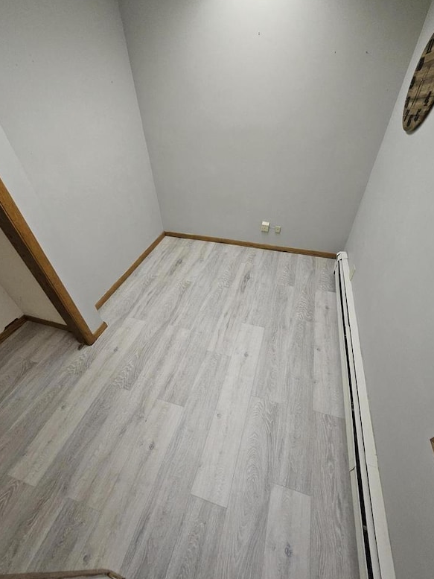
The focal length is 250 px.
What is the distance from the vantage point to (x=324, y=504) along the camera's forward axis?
1.19m

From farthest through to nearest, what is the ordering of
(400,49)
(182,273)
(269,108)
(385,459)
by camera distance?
(182,273) → (269,108) → (400,49) → (385,459)

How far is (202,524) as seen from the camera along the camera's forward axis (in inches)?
45.3

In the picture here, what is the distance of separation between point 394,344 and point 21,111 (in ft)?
7.27

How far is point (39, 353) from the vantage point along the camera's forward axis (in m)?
1.85

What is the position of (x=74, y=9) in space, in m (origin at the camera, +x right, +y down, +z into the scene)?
(-0.85, -1.67, 1.39)

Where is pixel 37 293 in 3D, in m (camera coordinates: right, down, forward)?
(-1.28, 0.02, 1.76)

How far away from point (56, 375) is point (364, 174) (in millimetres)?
2749

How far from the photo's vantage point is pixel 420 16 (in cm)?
132

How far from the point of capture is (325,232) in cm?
238

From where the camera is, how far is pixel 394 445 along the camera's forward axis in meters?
1.02

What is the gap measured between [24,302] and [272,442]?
2.00 meters

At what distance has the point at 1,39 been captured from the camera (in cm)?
112

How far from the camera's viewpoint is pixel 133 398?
5.18 ft

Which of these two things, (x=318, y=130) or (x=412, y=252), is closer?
(x=412, y=252)

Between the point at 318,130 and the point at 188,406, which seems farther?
the point at 318,130

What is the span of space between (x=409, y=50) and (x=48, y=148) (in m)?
2.26

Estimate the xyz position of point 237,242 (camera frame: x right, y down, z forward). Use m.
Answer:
(0.23, -0.53, 2.73)

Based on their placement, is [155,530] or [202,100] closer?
[155,530]

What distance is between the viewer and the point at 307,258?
2543 millimetres

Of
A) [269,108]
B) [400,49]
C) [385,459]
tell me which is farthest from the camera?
[269,108]

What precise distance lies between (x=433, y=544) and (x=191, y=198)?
264cm

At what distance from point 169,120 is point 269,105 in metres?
0.88
